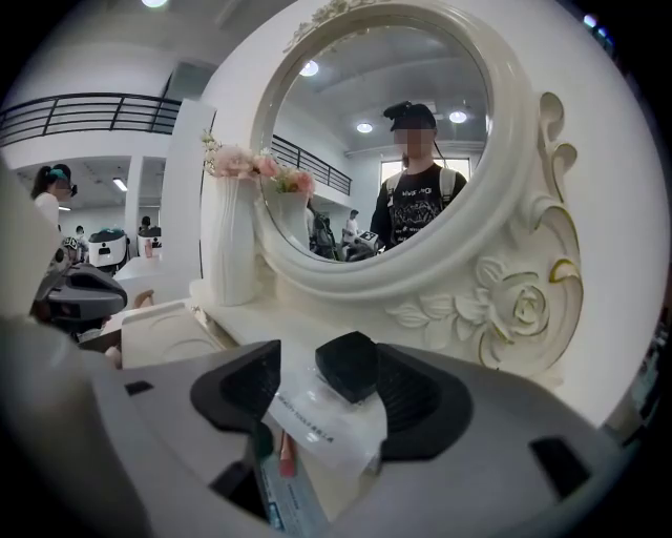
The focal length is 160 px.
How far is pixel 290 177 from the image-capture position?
1.052 ft

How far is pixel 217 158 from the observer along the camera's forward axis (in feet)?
0.69

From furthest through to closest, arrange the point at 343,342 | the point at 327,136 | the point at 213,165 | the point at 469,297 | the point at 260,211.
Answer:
the point at 327,136, the point at 260,211, the point at 213,165, the point at 343,342, the point at 469,297

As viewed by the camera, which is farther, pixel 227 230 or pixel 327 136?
pixel 327 136

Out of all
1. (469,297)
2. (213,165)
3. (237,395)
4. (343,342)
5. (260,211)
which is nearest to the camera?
(237,395)

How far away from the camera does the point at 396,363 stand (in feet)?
0.21

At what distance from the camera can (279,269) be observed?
27.7cm

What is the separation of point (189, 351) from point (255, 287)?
6.75 inches

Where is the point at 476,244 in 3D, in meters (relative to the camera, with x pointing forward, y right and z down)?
(0.110, 0.130, -0.022)

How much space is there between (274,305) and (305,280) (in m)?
0.10

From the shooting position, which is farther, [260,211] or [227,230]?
[260,211]

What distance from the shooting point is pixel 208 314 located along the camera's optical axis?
9.78 inches

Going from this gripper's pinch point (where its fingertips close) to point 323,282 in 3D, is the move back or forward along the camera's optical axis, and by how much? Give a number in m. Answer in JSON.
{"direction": "forward", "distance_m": 0.113}

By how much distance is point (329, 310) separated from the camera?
0.24 meters

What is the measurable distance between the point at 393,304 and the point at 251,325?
20.7 cm

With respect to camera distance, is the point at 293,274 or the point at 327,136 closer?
the point at 293,274

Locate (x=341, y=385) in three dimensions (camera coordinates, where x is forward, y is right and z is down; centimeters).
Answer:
(12.1, 1.1, 10.1)

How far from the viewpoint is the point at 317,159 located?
3.60 m

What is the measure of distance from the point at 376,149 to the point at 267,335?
4869 mm

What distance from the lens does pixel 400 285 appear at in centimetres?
15.8

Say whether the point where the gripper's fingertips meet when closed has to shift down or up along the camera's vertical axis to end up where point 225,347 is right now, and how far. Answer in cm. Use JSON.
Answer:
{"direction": "down", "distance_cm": 5.4}

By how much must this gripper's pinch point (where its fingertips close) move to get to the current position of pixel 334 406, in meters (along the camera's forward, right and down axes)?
(0.005, 0.012, 0.064)

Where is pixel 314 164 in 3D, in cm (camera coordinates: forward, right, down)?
(363.7, -36.5, -270.0)

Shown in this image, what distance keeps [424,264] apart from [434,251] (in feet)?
0.05

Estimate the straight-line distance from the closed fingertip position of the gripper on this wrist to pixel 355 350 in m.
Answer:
0.07

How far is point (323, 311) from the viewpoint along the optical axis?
9.63 inches

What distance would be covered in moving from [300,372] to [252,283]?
8.27 inches
